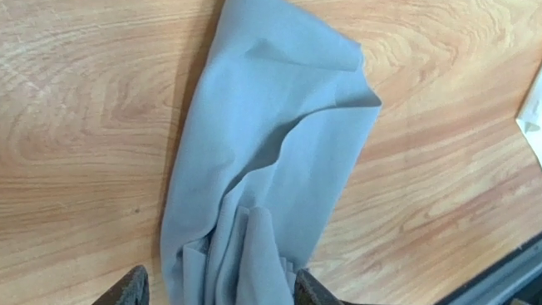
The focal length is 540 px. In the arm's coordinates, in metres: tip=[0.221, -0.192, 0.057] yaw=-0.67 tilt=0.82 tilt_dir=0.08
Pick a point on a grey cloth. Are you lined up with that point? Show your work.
Grey cloth: at (283, 110)
Going straight down, the gripper lands at: (127, 224)
Error right in the picture ≈ 0.069 m
Error up in the picture ≈ 0.034 m
Picture right, in the arm's axes = (cos(yaw), sin(yaw)) = (cos(-0.67), sin(-0.67)) = (0.784, -0.621)
Picture up, in the arm's axes = (-sin(yaw), cos(yaw)) = (0.621, 0.784)
Move = error right × picture right + error up × picture up = 0.069 × (0.784, -0.621) + 0.034 × (0.621, 0.784) = (0.075, -0.016) m
Goal = tip + move = (0.221, -0.192) + (0.075, -0.016) = (0.296, -0.208) m
Distance to move = √(0.075² + (-0.016)²) = 0.077 m
Lined up (within 0.02 m)? 0.077 ≥ 0.02, so no
